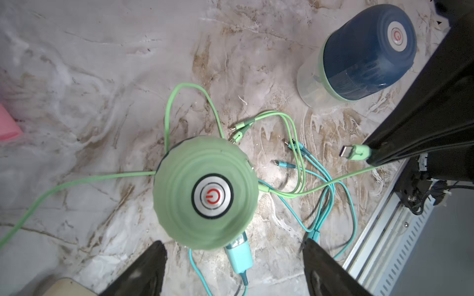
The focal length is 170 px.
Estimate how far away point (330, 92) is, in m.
0.221
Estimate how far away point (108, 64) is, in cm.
19.5
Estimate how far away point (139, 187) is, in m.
0.201
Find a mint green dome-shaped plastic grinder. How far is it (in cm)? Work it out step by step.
Location: (206, 180)
Endpoints: (153, 186), (257, 199)
Span in the image = √((257 - 153)² + (199 - 186)²) = 105 px
Physical span ≈ 7.4 cm
Depth = focal length · physical span / span in the image = 170 · 7.4 / 105 = 12.0 cm
